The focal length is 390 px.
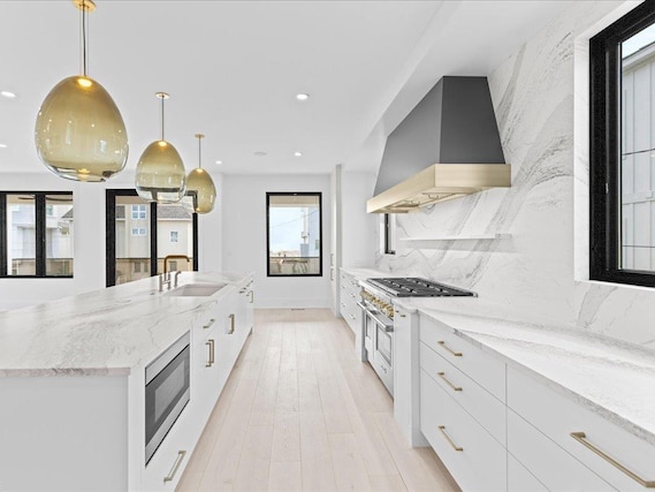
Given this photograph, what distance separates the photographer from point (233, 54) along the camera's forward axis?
285cm

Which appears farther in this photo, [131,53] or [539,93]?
[131,53]

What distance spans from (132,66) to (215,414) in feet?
8.97

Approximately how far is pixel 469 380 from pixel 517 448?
1.24 ft

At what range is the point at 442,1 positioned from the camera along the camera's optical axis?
223cm

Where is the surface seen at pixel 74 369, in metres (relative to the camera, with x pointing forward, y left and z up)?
(1.26, 0.83, -0.40)

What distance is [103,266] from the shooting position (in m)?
7.51

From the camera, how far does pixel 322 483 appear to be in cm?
209

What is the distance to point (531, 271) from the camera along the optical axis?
2.28m

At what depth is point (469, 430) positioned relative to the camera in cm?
177

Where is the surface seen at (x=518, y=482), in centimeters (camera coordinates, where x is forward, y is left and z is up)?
(139, -66, -82)

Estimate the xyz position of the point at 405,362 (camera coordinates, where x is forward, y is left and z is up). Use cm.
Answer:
(255, -50, -75)

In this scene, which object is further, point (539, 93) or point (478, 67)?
point (478, 67)

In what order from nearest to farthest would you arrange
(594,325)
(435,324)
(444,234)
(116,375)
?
1. (116,375)
2. (594,325)
3. (435,324)
4. (444,234)

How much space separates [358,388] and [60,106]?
2.93 m

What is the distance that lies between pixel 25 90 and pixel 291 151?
10.7 feet

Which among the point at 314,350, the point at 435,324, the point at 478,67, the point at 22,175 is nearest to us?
the point at 435,324

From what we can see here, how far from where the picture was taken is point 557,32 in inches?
83.4

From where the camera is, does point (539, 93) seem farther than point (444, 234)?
No

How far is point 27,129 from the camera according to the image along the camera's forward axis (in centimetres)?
465

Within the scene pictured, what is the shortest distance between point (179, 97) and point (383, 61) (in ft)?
6.40

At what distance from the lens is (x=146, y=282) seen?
3857 mm

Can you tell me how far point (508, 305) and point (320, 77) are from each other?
7.51 feet
